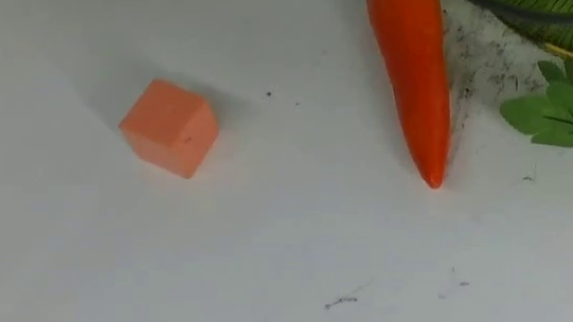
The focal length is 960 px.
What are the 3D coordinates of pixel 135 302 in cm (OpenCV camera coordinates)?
(-7.9, 7.4, 51.7)

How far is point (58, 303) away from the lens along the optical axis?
525 millimetres

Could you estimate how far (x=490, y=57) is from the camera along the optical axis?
557 mm

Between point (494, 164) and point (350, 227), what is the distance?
87 millimetres

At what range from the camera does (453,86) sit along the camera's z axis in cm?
55.2

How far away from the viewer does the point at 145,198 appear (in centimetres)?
54.8

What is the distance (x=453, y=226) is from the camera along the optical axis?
506mm

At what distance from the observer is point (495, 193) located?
20.11 inches

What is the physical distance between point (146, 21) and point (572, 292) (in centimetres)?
31.0

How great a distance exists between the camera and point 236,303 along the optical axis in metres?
0.506

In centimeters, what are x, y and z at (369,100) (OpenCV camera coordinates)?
(4.8, -3.5, 55.5)

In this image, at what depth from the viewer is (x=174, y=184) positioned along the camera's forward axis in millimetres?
550

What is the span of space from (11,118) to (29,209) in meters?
0.067

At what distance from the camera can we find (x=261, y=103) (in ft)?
1.861

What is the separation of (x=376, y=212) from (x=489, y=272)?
0.070 m

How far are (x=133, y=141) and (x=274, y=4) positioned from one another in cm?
13.1

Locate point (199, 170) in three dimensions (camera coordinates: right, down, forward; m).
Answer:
(-0.049, 0.005, 0.551)

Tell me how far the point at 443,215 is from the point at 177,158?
0.486ft
